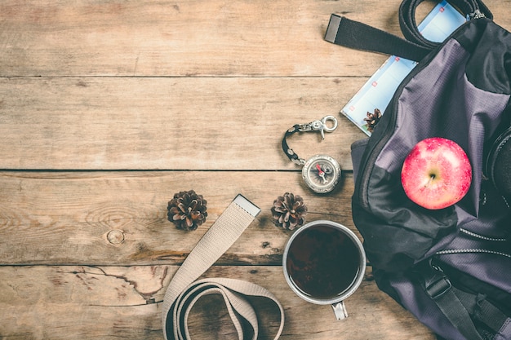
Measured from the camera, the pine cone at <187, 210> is 62.8 centimetres away.
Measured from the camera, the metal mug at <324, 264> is 61.0 centimetres away.
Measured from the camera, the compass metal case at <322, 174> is 64.0 centimetres away.
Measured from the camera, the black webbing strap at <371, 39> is 65.5 centimetres away.
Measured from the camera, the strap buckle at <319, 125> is 64.4 centimetres away.
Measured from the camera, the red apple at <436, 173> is 56.2 centimetres away.
